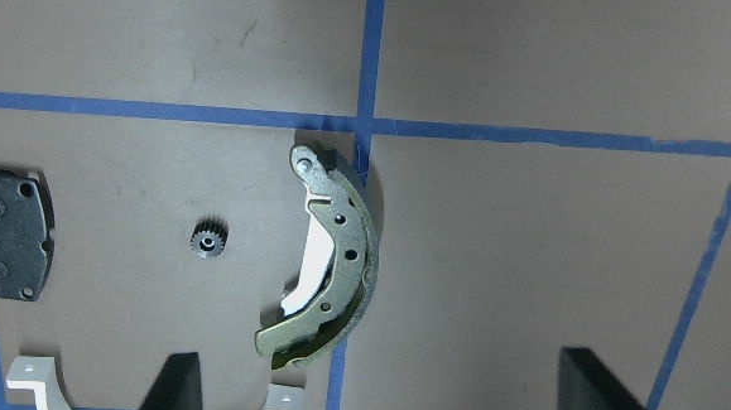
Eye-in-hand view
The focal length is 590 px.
Question: How far does the TCP still need to travel forward to reach the level of the small black toothed bearing gear? No need to be exact.
Answer: About 0.20 metres, forward only.

Question: Check whether the small black toothed bearing gear lies right of the TCP.
Answer: No

